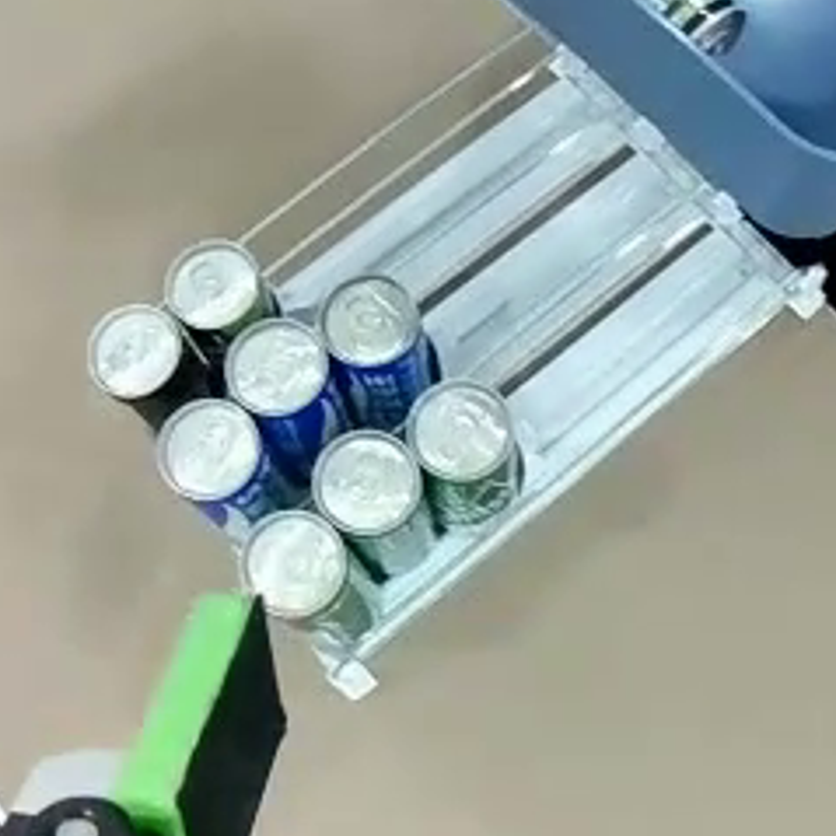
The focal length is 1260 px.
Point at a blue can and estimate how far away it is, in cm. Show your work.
Location: (369, 320)
Endpoints: (336, 372), (424, 336)
Apparent size = √((424 - 336)² + (372 - 336)²) = 95 px
Actual size ≈ 4.8 cm
Distance from the camera = focal length · actual size / apparent size = 1260 · 4.8 / 95 = 63.7 cm
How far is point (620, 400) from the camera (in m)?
0.758
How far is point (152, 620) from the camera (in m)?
0.700
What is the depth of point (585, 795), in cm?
66.8
